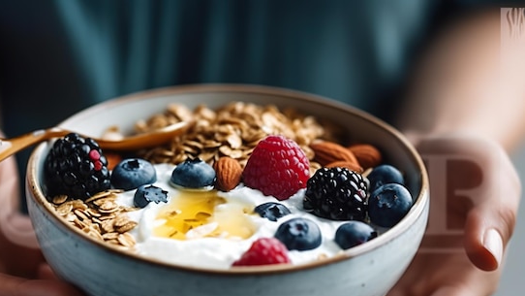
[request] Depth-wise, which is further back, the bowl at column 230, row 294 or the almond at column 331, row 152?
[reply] The almond.
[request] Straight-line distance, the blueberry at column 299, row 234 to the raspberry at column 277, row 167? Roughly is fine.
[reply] 40 millimeters.
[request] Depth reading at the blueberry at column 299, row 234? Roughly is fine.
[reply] 367 millimeters.
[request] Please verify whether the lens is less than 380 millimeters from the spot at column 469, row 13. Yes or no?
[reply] No.
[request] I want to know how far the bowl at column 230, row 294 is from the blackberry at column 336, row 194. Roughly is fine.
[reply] 63 millimeters.
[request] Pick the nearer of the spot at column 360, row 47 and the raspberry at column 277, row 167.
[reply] The raspberry at column 277, row 167.
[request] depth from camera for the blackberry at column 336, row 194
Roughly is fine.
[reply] 385 millimeters.
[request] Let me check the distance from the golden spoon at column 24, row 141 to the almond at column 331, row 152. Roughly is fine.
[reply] 122 millimeters.
